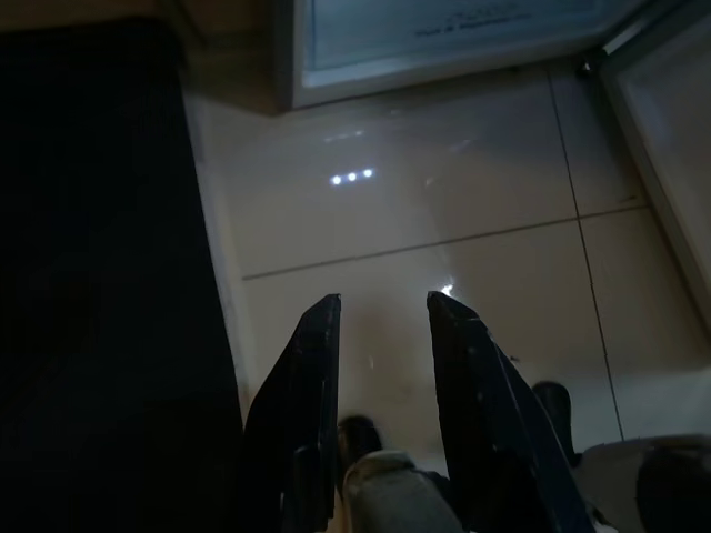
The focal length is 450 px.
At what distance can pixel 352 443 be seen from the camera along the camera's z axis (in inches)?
25.09

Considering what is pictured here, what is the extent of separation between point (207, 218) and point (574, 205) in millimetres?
586

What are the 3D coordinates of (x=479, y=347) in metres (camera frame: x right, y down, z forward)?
(0.022, 0.015, 0.082)

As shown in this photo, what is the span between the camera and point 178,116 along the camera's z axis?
65.8 cm

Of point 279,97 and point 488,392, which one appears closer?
point 488,392

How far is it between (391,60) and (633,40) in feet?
1.135

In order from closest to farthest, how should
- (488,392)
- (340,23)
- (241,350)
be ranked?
(488,392)
(340,23)
(241,350)

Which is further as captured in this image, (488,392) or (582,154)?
(582,154)

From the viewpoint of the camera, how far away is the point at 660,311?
0.759 meters

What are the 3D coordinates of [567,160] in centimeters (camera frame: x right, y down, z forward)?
(34.5, -17.3, 75.5)

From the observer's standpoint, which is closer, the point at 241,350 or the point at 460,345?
the point at 460,345

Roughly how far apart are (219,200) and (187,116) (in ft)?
0.433

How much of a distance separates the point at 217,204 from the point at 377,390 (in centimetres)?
36.2

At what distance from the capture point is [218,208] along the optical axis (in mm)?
663

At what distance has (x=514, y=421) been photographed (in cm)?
7.0

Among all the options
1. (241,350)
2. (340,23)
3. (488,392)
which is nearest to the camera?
(488,392)

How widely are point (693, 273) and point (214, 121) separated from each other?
29.66 inches

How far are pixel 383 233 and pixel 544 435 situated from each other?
635mm

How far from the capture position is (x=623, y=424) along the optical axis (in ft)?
2.410

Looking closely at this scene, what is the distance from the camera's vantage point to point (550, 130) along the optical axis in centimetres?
75.7

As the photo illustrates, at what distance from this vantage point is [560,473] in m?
0.065

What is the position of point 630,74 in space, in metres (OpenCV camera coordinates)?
(0.398, -0.279, 0.667)

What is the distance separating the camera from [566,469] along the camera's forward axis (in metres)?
0.066
